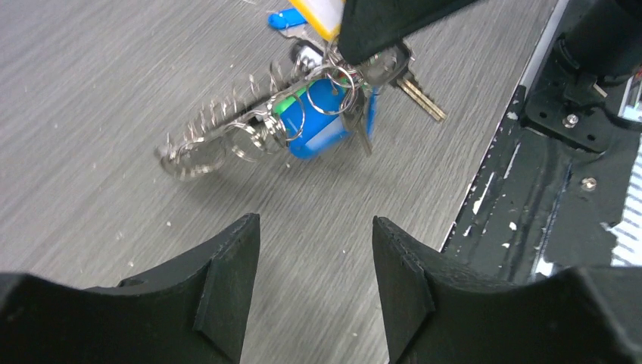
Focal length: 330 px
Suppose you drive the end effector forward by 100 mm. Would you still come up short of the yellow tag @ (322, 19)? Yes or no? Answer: No
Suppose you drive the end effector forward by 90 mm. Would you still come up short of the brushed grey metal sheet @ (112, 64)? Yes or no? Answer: Yes
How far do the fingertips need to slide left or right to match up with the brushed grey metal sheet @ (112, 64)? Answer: 181 mm to the left
